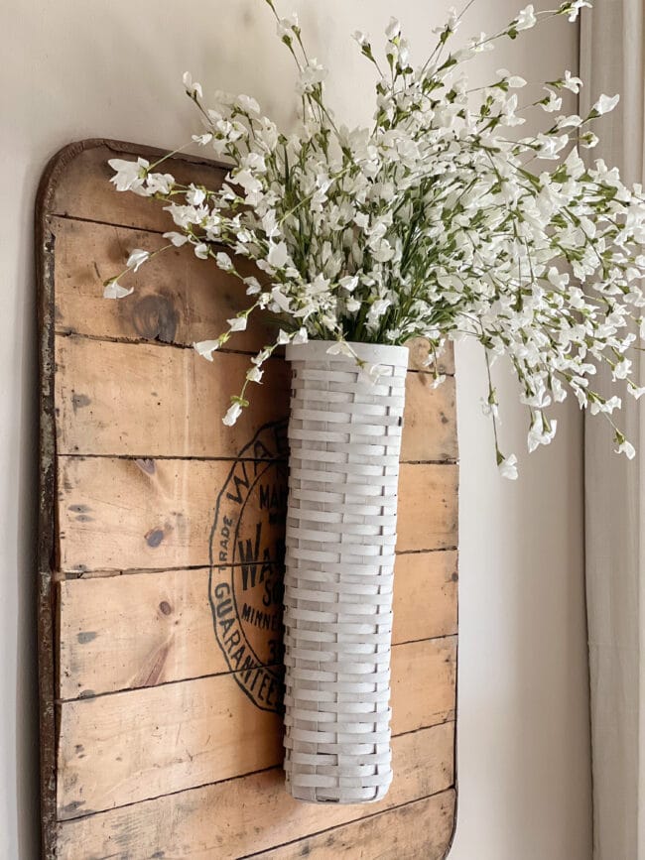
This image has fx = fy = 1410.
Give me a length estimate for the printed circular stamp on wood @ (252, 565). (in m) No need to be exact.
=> 0.3m.
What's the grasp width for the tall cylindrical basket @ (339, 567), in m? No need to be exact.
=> 0.1m.
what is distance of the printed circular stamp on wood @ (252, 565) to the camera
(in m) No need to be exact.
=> 1.5m.
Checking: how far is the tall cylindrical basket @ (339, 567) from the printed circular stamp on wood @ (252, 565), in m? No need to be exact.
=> 0.1m.
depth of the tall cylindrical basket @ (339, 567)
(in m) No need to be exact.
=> 1.4m.
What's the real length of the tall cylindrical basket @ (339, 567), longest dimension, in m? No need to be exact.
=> 0.5m.
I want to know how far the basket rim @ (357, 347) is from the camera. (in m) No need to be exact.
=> 1.4m.
